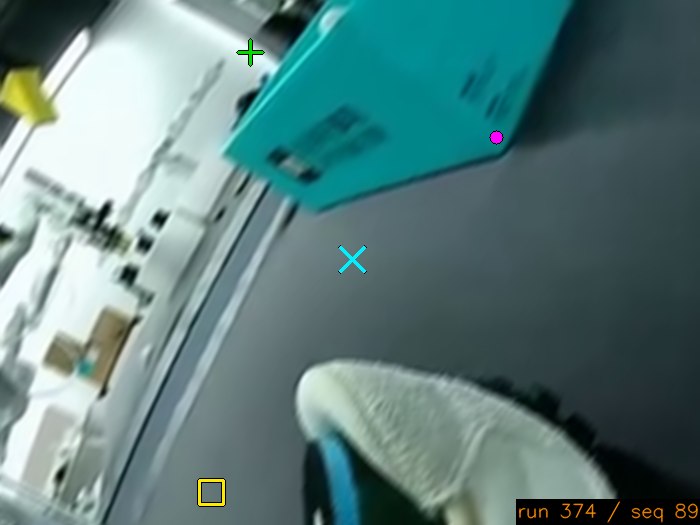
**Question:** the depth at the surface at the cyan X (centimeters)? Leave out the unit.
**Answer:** 48.2

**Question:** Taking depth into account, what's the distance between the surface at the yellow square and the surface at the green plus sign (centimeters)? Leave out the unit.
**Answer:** 485.8

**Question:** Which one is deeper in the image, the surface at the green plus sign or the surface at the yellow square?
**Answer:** surface at the green plus sign

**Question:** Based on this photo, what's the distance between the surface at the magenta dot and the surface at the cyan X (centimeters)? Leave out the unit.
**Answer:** 18.5

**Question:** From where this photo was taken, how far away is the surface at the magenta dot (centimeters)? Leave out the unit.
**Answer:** 34.6

